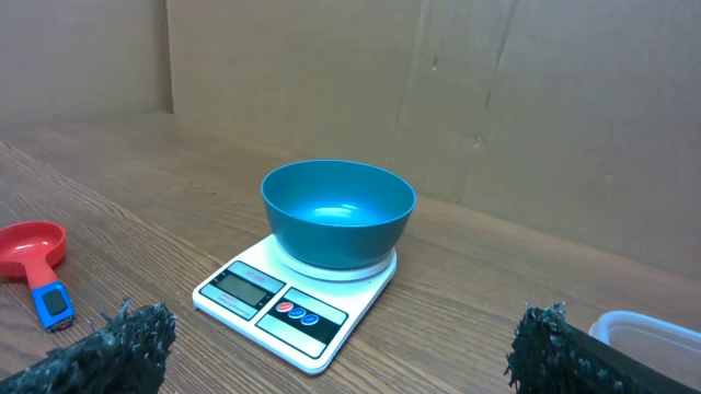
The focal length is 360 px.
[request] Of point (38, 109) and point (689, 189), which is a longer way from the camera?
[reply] Point (38, 109)
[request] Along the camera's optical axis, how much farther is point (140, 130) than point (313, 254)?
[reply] About 489 millimetres
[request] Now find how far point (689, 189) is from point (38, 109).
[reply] About 1202 millimetres
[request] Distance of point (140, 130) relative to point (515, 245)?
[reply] About 830 millimetres
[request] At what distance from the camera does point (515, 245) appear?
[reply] About 522 millimetres
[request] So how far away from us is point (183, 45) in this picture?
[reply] About 884 millimetres
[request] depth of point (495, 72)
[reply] About 547 millimetres
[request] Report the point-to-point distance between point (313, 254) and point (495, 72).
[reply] About 413 millimetres
